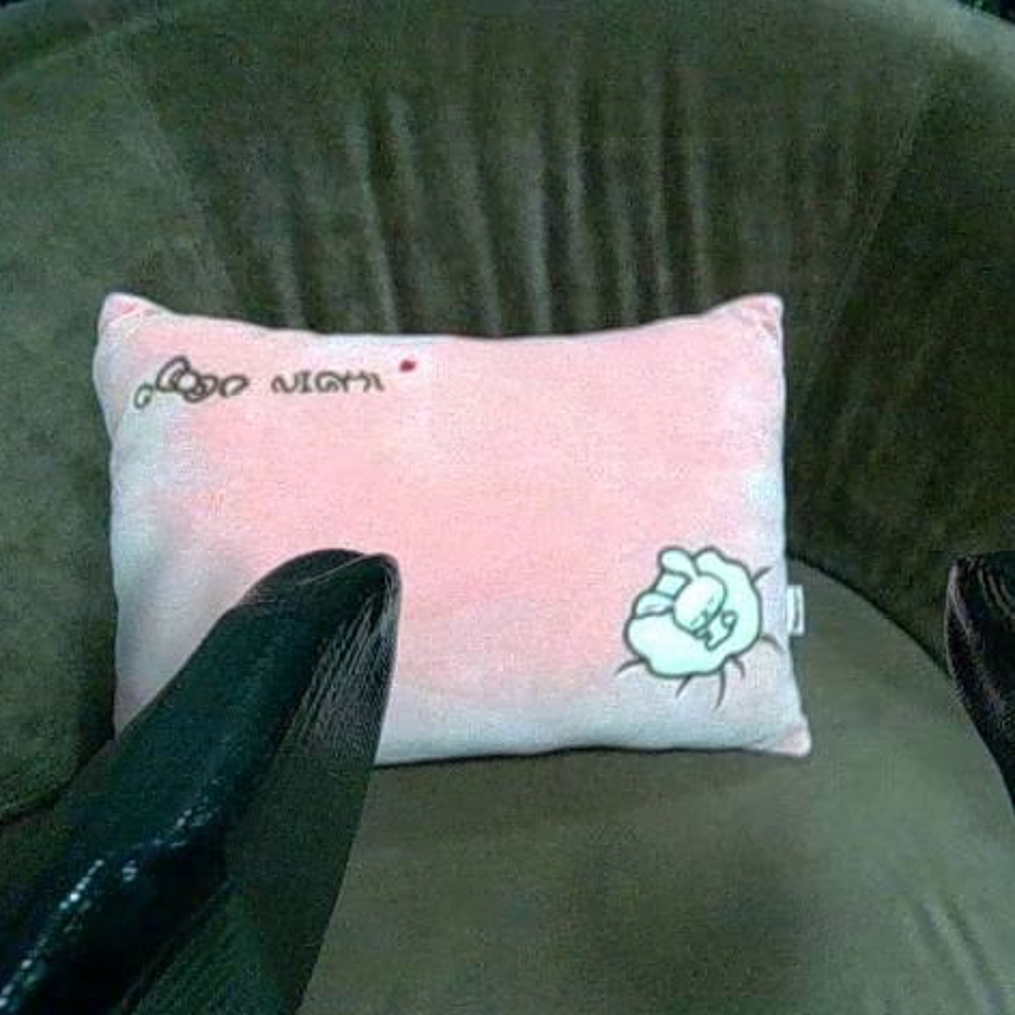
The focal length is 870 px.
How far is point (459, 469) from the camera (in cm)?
47.4
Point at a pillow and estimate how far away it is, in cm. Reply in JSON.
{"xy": [573, 495], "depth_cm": 48.0}
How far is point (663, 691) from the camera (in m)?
0.481
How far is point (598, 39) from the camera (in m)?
0.528
